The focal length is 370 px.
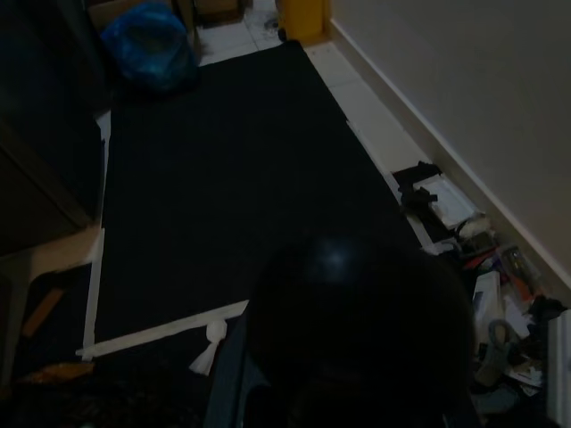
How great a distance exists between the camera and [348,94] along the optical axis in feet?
4.62

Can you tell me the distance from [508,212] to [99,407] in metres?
1.01

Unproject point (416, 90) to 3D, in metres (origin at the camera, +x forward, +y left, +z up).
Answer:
(1.107, -0.397, 0.381)

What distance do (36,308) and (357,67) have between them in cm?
139.5

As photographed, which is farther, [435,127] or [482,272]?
[435,127]

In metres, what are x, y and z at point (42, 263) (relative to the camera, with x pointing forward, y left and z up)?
(1.105, 0.747, -0.149)

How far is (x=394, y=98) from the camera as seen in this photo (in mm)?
1241

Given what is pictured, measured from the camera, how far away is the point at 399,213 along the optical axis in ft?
3.37

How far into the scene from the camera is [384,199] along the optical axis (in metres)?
1.07

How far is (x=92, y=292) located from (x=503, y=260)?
1.05m

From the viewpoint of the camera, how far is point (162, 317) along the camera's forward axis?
0.94 m

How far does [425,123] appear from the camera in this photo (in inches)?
43.36

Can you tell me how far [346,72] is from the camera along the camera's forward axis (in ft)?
4.93

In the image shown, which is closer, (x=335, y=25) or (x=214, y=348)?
(x=214, y=348)

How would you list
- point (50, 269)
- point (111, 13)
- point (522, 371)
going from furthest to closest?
point (111, 13) → point (50, 269) → point (522, 371)

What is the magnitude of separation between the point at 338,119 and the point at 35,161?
949 millimetres

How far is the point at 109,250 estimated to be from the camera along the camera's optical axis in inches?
43.09

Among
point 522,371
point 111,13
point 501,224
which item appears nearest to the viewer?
point 522,371

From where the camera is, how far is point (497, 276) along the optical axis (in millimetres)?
785

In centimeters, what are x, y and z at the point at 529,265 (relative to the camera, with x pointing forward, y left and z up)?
(81.5, -55.1, -11.5)

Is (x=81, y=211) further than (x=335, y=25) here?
No

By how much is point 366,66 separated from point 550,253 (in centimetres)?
94.0

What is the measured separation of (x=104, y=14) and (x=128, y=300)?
1216 millimetres
